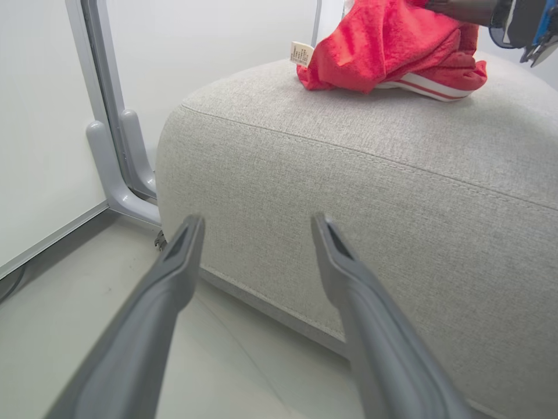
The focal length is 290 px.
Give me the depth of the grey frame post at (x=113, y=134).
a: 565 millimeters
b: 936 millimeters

a: 565 millimeters

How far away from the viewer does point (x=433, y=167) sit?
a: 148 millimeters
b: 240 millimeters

b: 240 millimeters

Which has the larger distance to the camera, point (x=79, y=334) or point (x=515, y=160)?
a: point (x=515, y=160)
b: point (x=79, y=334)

b: point (x=79, y=334)

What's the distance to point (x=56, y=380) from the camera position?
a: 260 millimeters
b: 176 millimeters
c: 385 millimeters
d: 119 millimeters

c: 385 millimeters

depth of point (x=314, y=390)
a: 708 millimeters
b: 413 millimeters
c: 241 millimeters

b: 413 millimeters

